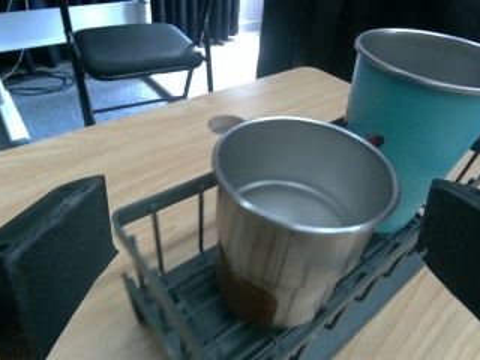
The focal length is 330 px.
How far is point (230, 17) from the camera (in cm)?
227.6
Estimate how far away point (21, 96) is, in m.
1.59
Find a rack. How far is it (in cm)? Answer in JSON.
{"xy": [182, 297], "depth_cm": 18.3}
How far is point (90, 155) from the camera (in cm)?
33.9
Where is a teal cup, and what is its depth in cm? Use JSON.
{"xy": [435, 83], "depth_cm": 13.9}
